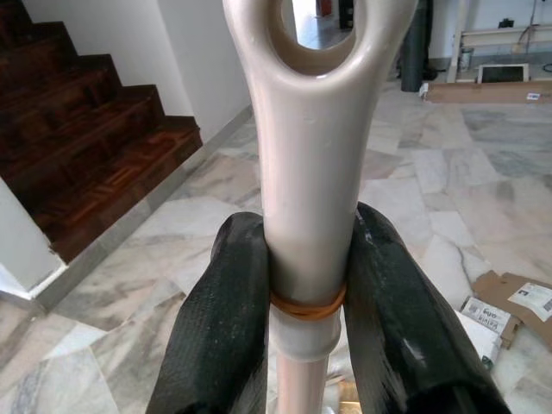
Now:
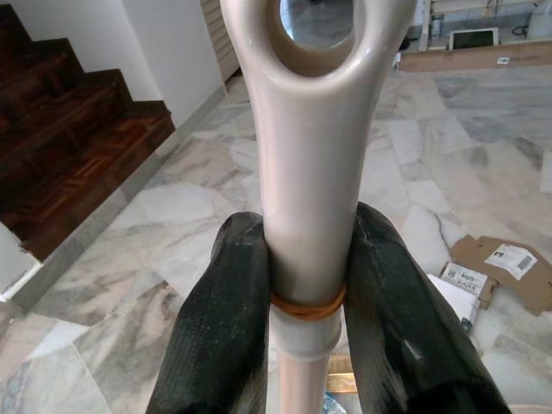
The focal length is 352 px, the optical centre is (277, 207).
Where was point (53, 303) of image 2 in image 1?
[74, 305]
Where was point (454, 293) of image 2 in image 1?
[474, 329]
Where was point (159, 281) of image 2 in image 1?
[178, 292]
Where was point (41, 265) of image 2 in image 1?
[67, 267]
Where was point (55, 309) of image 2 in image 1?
[75, 311]
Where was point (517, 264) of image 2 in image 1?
[542, 304]
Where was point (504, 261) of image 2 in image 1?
[529, 301]
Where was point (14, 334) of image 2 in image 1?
[34, 332]
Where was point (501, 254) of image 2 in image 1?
[526, 293]
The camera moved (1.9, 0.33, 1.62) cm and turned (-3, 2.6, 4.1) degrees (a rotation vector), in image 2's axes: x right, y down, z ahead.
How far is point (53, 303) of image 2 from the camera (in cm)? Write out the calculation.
Match in image 1: (74, 305)
Lens distortion: small
With the camera's turn undone = (74, 305) rotated by (3, -2.6, -4.1) degrees = (62, 303)
Shift in x = 62 - 53 = 9 px, too small to triangulate
Depth by eye ≈ 117.0 cm
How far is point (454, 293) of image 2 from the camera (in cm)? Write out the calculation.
Match in image 1: (474, 329)
Lens distortion: small
With the camera's turn undone = (474, 329) rotated by (3, -2.6, -4.1) degrees = (458, 293)
Shift in x = 458 - 454 = 4 px, too small to triangulate
Depth by eye ≈ 85.0 cm
